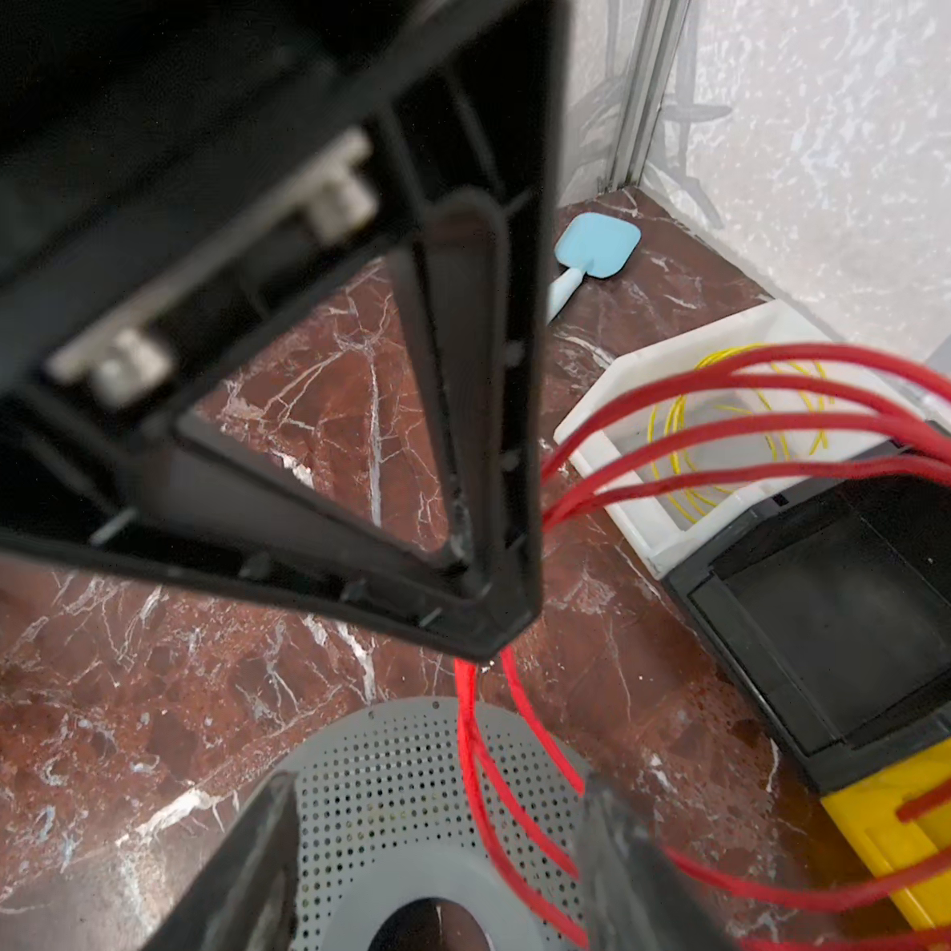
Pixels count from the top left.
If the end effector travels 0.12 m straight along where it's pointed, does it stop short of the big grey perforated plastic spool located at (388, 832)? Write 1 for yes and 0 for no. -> 0
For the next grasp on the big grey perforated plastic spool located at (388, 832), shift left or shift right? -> left
